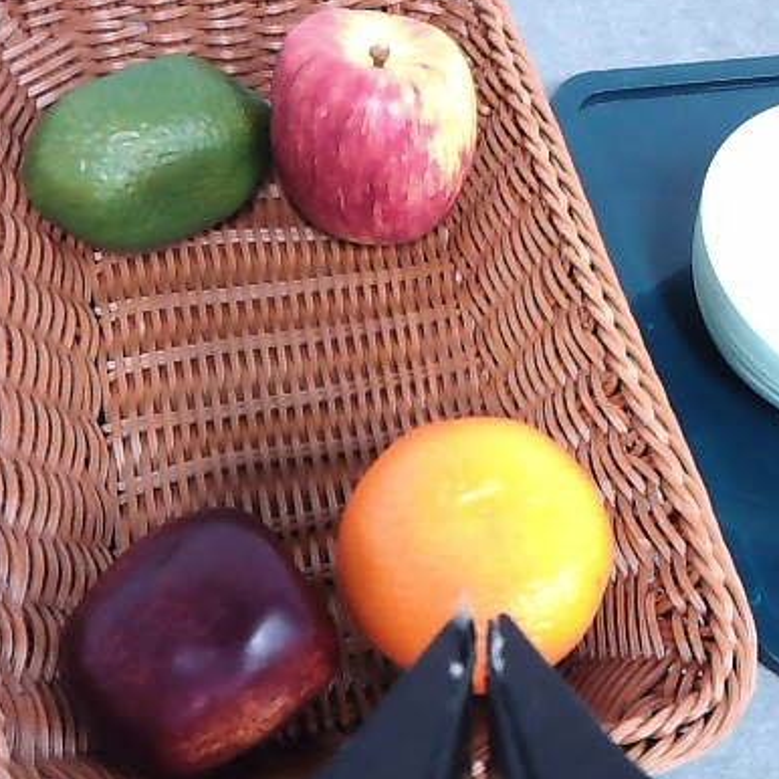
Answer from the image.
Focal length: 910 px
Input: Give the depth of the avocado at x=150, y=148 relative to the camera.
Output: Around 11.4 inches
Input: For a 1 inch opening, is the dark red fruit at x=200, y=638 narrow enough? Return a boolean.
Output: False
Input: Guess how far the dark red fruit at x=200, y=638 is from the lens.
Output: Around 8.6 inches
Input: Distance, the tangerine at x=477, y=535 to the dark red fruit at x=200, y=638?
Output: Around 2.8 inches
